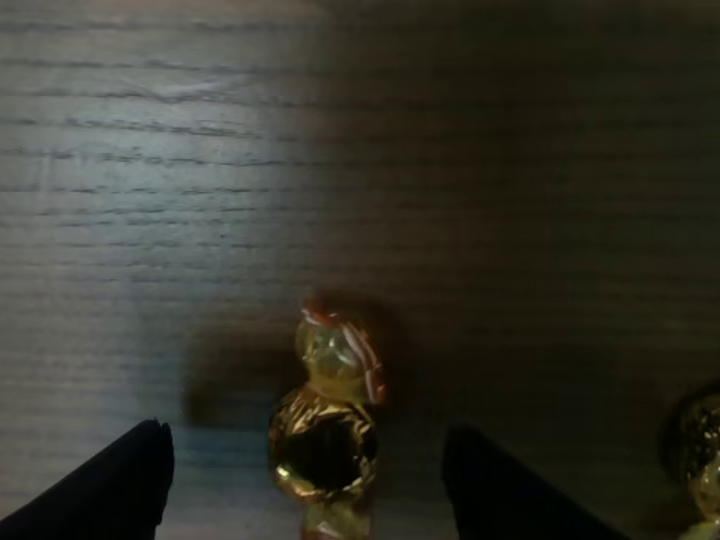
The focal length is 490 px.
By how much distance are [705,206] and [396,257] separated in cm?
6.2

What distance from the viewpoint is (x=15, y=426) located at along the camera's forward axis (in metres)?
0.103

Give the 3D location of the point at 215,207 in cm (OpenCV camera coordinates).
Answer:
(-2.9, -1.2, 9.6)

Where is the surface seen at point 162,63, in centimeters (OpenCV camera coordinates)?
(-3.7, -3.9, 8.9)

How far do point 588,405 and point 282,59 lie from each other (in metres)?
0.097

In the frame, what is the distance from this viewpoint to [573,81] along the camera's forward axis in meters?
0.096

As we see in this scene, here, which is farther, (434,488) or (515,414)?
(515,414)

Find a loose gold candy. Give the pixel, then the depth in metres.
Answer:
(324, 432), 0.094 metres

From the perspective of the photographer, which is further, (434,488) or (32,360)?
(32,360)

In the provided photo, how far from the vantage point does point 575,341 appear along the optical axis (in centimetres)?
10.9

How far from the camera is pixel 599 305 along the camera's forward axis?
0.107m

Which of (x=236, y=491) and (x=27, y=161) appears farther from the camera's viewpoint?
(x=236, y=491)

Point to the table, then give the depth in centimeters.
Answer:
(60,225), 9.4 centimeters

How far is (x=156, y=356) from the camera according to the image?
0.102 meters

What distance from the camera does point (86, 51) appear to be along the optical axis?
0.287ft

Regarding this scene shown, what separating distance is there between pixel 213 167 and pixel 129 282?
30mm

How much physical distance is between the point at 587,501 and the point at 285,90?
0.113m

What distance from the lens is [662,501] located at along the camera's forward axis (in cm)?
12.0

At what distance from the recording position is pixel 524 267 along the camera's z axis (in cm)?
10.4
